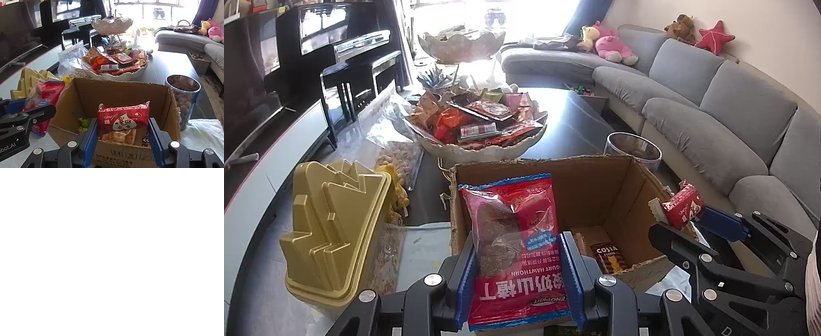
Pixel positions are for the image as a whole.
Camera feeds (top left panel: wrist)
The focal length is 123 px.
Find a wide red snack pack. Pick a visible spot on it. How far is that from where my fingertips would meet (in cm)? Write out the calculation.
Where the fingertips would meet: pixel (124, 121), depth: about 12.9 cm
Wide red snack pack: pixel (123, 117), depth: about 10.7 cm
Ahead = object depth - fingertip depth = 10.7 - 12.9 = -2.2 cm
Right of the fingertips: about -0.1 cm
Down from the fingertips: about -1.0 cm
Distance = sqrt(ahead^2 + right^2 + down^2) = sqrt((-2.2)^2 + (-0.1)^2 + (-1.0)^2) = 2.4 cm
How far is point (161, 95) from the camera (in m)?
0.258
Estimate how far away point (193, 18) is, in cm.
187.4
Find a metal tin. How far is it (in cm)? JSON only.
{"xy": [185, 94], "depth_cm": 25.0}
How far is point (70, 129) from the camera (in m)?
0.273
